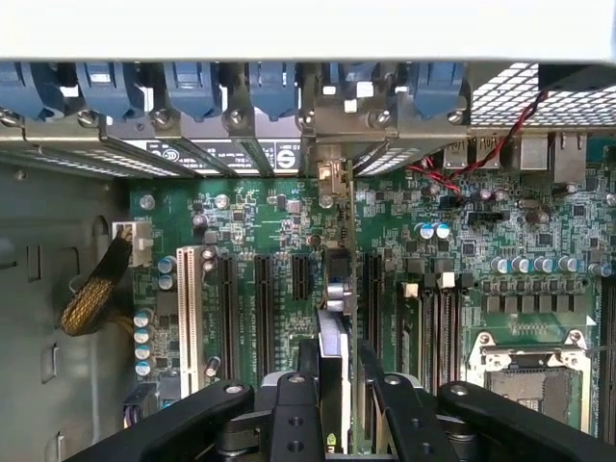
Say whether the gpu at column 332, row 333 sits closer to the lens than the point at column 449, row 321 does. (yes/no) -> yes
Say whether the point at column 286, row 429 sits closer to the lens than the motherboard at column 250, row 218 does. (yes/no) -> yes
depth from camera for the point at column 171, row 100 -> approximately 9.3 cm
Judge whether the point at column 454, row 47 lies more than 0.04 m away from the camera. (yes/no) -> yes
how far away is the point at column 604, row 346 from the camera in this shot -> approximately 21.2 cm
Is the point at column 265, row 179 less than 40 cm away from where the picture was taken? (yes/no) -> yes
